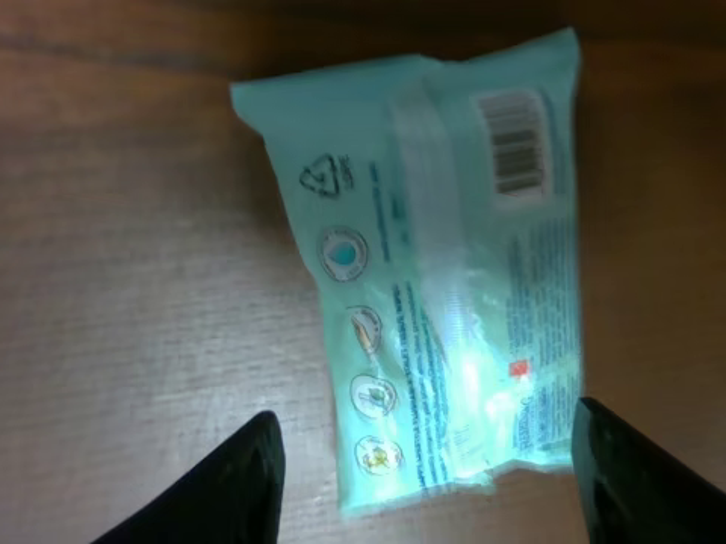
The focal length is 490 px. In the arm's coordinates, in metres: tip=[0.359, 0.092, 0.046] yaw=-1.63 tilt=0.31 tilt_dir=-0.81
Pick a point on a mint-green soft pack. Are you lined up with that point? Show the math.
Mint-green soft pack: at (418, 142)
Spot straight below the gripper: (377, 348)
Gap right in the image ~ 0.007 m
Gap up in the image ~ 0.058 m
Image right, in the arm's axes = (cos(yaw), sin(yaw)) = (cos(-1.63), sin(-1.63)) = (-0.059, -0.998)
Image up, in the arm's axes = (-sin(yaw), cos(yaw)) = (0.998, -0.059)
Move = gap right * image right + gap up * image up = 0.007 * (-0.059, -0.998) + 0.058 * (0.998, -0.059) = (0.057, -0.010) m
New position = tip + move = (0.359, 0.092) + (0.057, -0.010) = (0.416, 0.082) m
Length of the move = sqrt(0.057**2 + (-0.010)**2) = 0.058 m
Lined up (within 0.02 m)? 0.058 >= 0.02, so no
